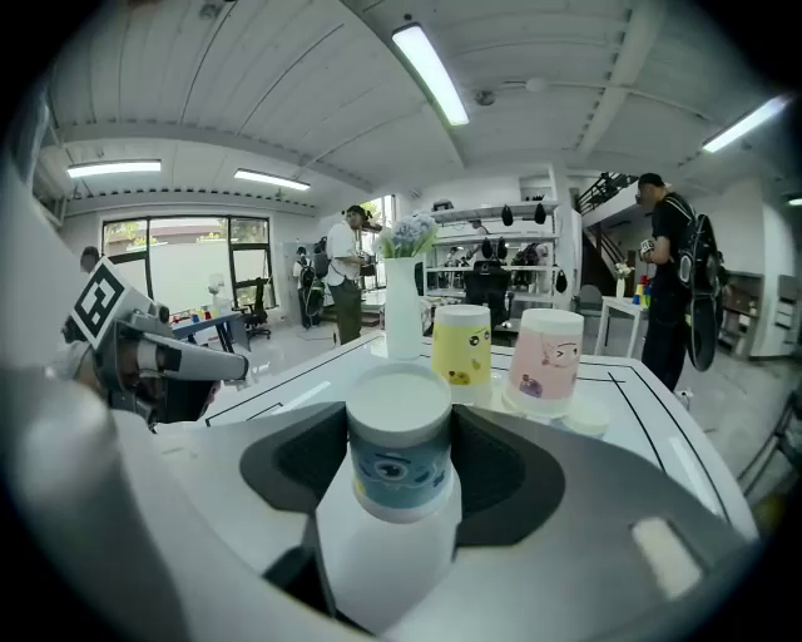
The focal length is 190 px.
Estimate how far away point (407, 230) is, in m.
0.363
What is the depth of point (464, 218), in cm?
292.6
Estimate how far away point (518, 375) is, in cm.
15.1
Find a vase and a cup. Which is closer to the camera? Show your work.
Vase: pixel (402, 306), depth ≈ 43.2 cm
Cup: pixel (460, 337), depth ≈ 16.2 cm
Compare the depths: 16.2 < 43.2
Closer to the camera: cup
